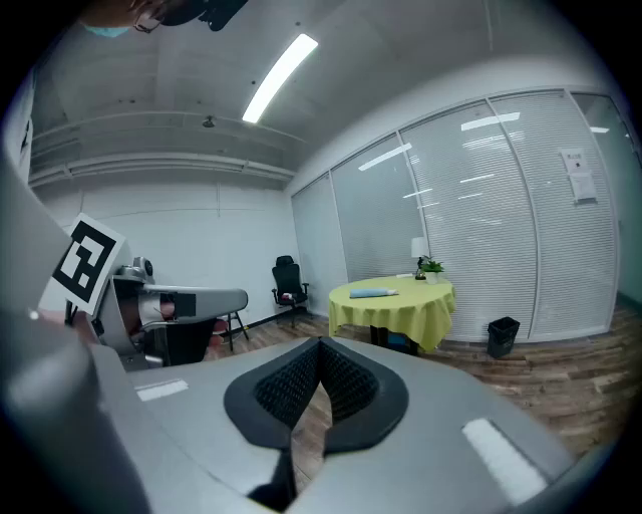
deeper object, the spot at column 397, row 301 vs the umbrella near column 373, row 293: The umbrella near column 373, row 293.
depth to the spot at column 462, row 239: 1.10 meters.
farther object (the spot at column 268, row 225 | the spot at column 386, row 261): The spot at column 268, row 225.
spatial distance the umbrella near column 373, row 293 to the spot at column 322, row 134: 2.58 meters.
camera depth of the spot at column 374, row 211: 1.73 meters.
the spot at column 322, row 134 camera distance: 2.09 meters.
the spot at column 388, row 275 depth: 1.70 meters.
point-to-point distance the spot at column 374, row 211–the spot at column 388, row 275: 0.79 meters.
